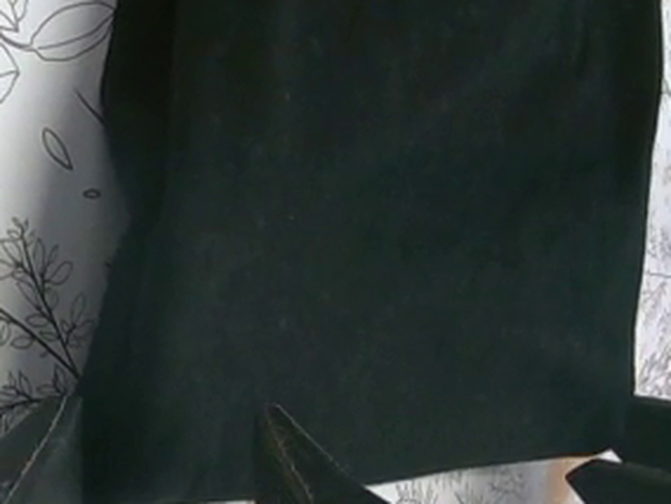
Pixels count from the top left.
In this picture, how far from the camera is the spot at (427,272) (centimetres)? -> 25.5 centimetres
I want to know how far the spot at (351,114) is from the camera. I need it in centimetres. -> 21.3 centimetres
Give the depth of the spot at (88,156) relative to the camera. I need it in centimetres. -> 15.9 centimetres
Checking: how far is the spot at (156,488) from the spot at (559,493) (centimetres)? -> 27.5 centimetres
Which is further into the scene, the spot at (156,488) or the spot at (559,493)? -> The spot at (559,493)
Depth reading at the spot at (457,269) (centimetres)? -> 26.9 centimetres
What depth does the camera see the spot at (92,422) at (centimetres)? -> 16.1 centimetres
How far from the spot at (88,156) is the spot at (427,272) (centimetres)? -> 11.9 centimetres
